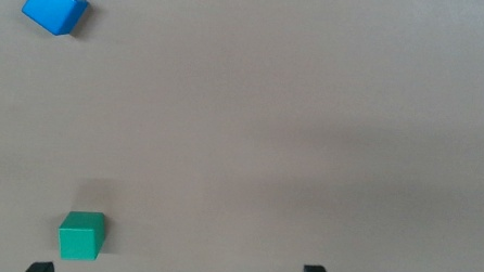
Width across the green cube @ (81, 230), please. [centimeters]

Something like 6.2 centimeters.

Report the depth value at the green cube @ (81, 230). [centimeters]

It's about 57.1 centimeters away.

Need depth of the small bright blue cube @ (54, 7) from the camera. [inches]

Around 19.2 inches.

